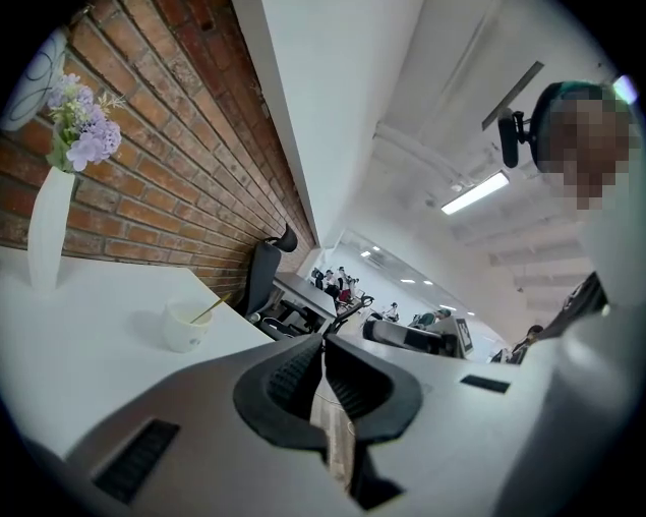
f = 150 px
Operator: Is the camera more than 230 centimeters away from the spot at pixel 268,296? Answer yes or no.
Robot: no
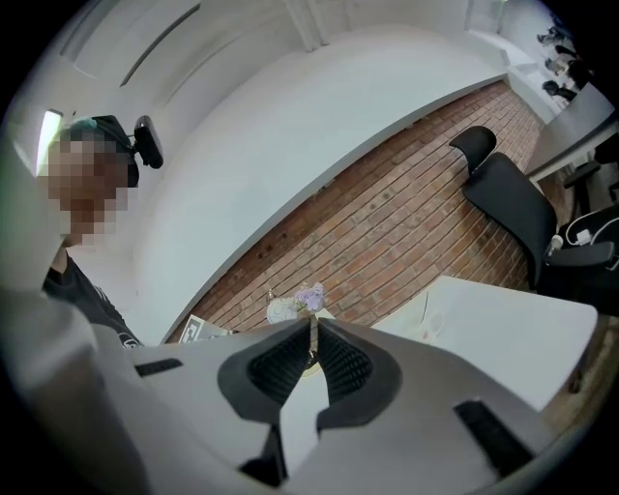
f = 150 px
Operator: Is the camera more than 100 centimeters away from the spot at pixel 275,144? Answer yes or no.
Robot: no
